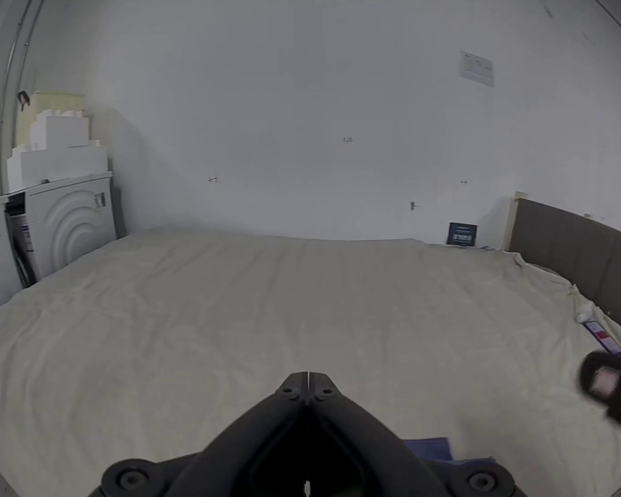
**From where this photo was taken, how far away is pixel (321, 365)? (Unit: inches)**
15.9in

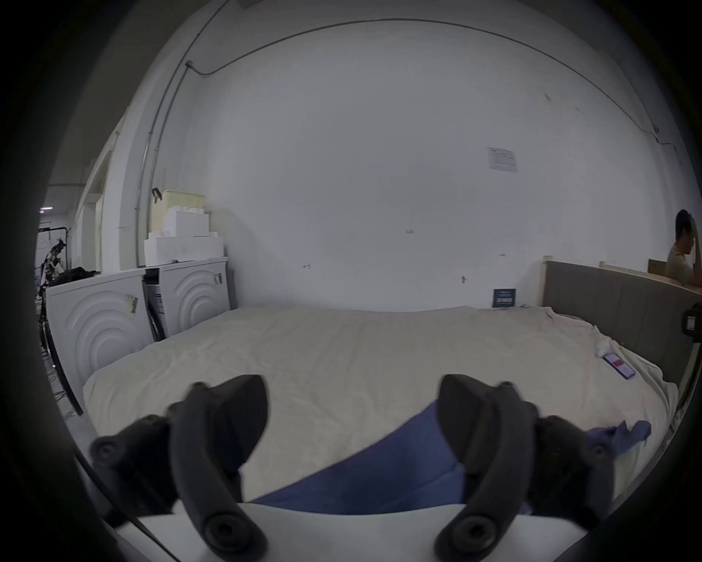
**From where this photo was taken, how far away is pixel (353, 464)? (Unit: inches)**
10.5in

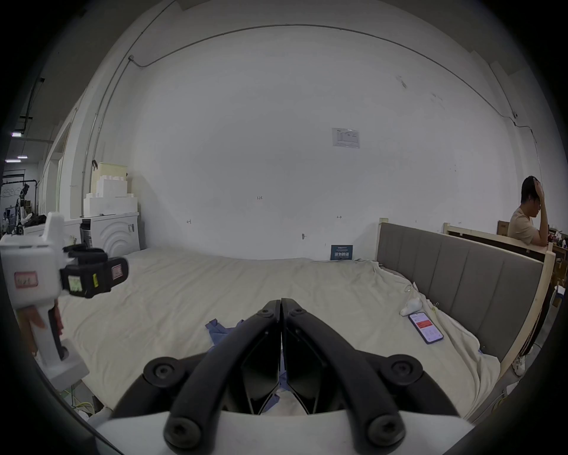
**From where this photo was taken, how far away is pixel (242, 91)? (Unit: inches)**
45.0in

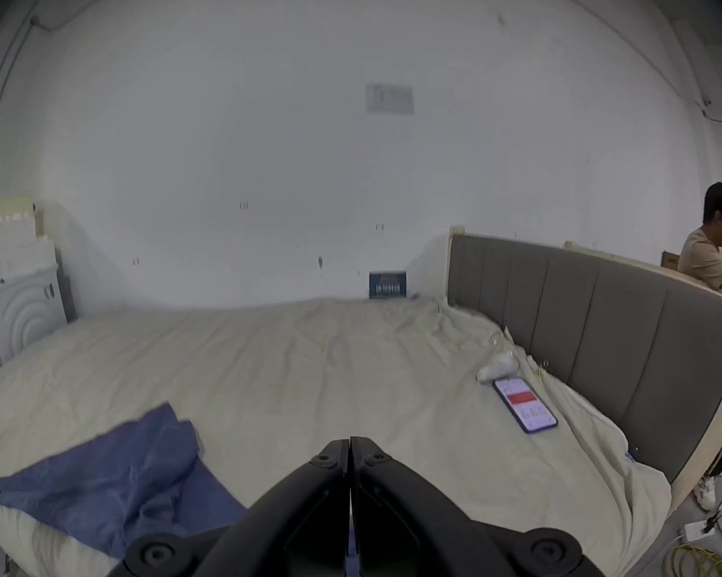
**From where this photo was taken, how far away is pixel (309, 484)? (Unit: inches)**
2.6in

